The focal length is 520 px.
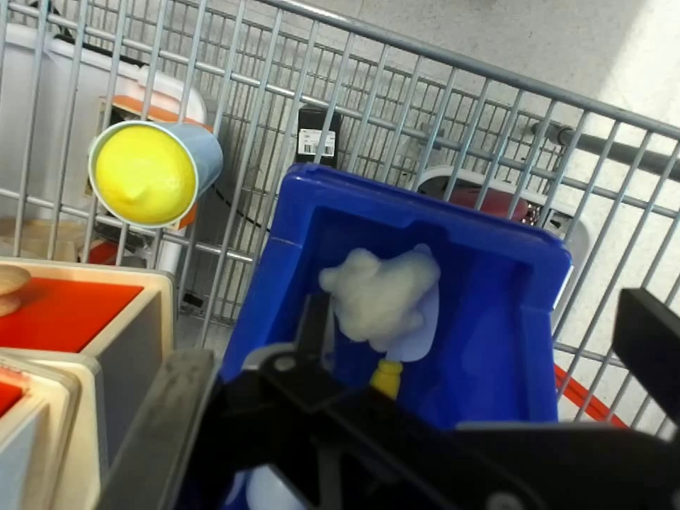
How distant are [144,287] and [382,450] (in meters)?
0.278

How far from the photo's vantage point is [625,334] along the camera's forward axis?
14.9 centimetres

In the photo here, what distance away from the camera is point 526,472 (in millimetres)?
81

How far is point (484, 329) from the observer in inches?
10.91

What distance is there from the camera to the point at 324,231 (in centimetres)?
29.4

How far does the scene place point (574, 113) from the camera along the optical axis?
985 millimetres

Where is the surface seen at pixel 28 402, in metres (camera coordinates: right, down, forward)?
(-0.122, 0.058, 0.216)

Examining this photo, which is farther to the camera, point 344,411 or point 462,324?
point 462,324

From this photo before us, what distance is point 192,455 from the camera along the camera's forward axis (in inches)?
3.68

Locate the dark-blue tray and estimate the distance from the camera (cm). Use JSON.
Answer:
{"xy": [426, 212], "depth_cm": 24.6}

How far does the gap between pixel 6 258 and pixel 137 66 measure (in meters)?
0.449

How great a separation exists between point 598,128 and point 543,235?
2.917 feet

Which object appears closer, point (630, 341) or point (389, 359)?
point (630, 341)

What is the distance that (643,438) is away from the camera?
0.090 m

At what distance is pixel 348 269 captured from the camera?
299 mm

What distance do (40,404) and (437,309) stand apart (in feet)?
0.658

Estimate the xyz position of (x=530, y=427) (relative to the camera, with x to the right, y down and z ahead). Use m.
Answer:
(0.035, 0.032, 0.094)

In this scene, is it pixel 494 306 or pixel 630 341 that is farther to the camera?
pixel 494 306
